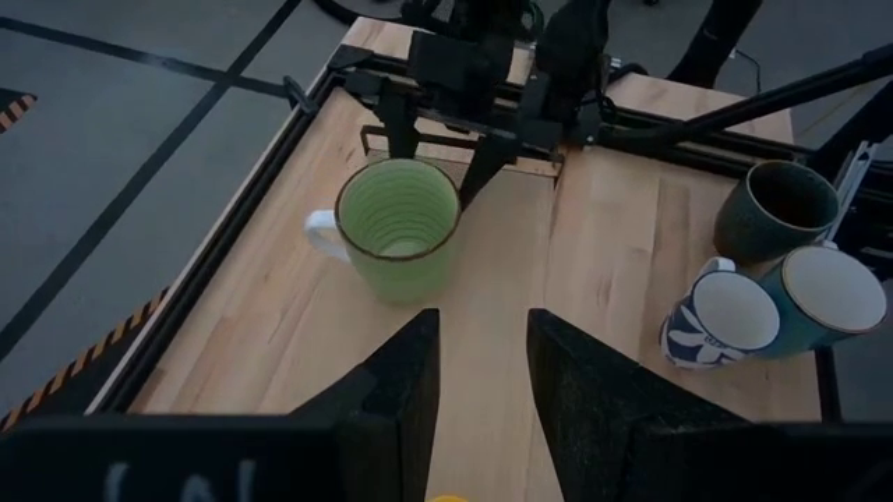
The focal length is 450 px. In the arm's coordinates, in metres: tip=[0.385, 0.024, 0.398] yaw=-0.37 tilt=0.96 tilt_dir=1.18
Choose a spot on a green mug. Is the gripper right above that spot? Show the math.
Green mug: pixel (392, 218)
Going straight down, the gripper lands: below the image
Gap right in the image ≈ -0.055 m
Gap up in the image ≈ 0.202 m
Image right, in the arm's axes = (cos(yaw), sin(yaw)) = (cos(-0.37), sin(-0.37)) = (0.932, -0.362)
Image up, in the arm's axes = (-sin(yaw), cos(yaw)) = (0.362, 0.932)
Move = gap right × image right + gap up × image up = -0.055 × (0.932, -0.362) + 0.202 × (0.362, 0.932) = (0.022, 0.208) m
New position = tip + move = (0.385, 0.024) + (0.022, 0.208) = (0.407, 0.232) m
Distance to move = √(0.022² + 0.208²) = 0.209 m
Lined up (within 0.02 m)? 0.209 ≥ 0.02, so no
